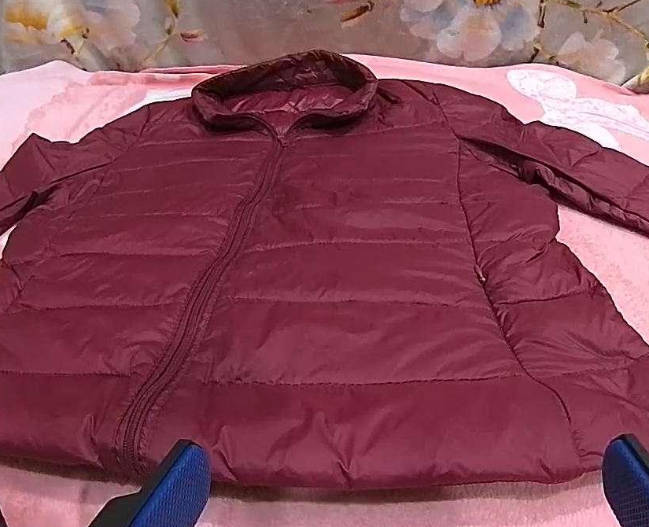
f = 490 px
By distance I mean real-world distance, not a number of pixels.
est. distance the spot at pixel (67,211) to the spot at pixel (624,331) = 50cm
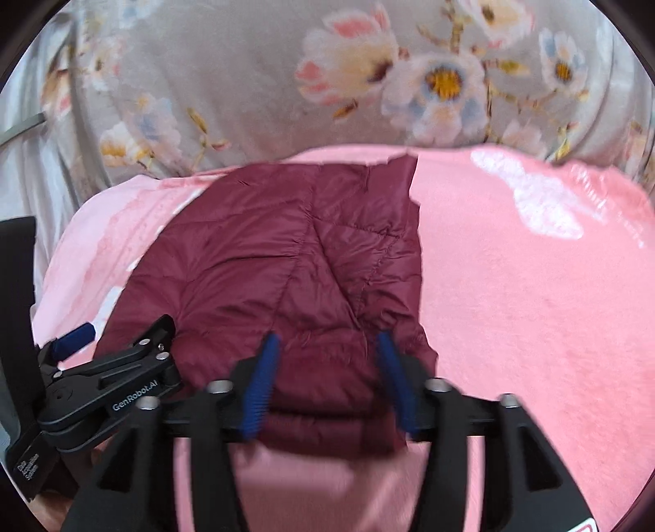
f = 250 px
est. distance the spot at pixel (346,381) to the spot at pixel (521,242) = 25cm
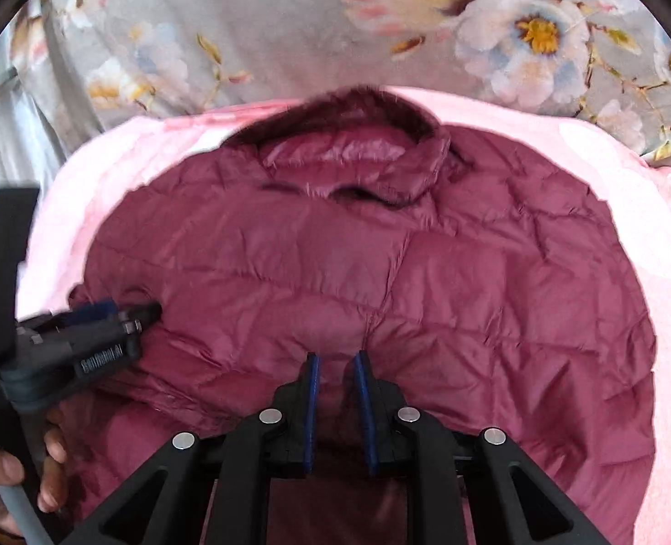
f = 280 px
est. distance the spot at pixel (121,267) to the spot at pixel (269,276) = 17cm
